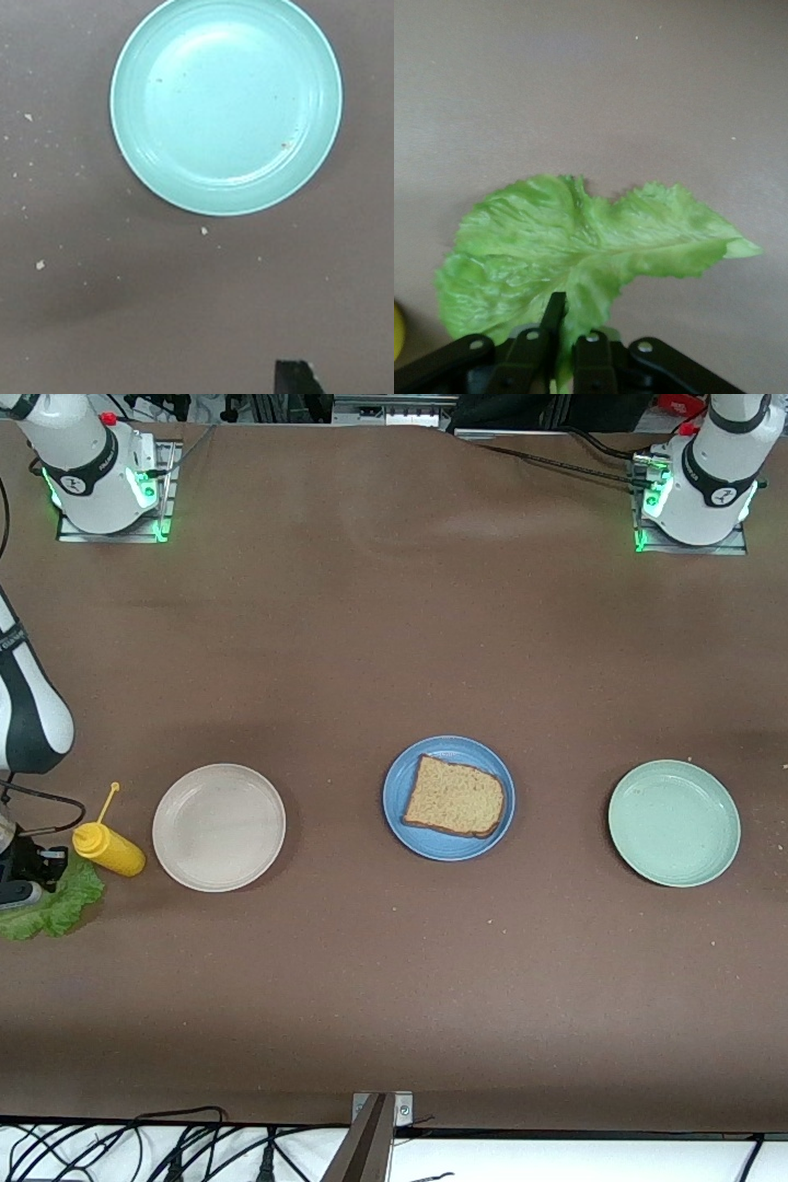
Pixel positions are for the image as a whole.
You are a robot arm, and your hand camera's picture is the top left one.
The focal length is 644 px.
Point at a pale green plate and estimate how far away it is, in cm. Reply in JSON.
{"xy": [225, 100], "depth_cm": 56.3}
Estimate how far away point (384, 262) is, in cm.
58.7
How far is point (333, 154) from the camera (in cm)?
57.5
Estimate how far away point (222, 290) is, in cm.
58.7
